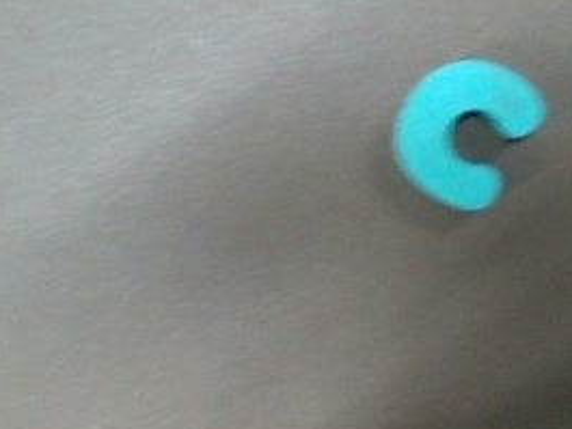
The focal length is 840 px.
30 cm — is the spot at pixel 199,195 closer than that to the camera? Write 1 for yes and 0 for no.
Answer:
1
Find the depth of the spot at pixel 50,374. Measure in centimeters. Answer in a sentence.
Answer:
The distance from the camera to the spot at pixel 50,374 is 15.8 cm.
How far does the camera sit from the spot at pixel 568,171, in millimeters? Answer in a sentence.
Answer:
The spot at pixel 568,171 is at a depth of 146 mm.
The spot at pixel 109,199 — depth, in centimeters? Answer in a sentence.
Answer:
From where the picture was taken, the spot at pixel 109,199 is about 15.4 cm away.
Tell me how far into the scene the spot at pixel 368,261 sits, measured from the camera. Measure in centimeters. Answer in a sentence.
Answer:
From the lens, the spot at pixel 368,261 is about 15.1 cm away.
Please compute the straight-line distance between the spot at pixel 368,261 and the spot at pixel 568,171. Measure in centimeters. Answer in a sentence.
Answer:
Going straight from the spot at pixel 368,261 to the spot at pixel 568,171 covers 3.9 cm.
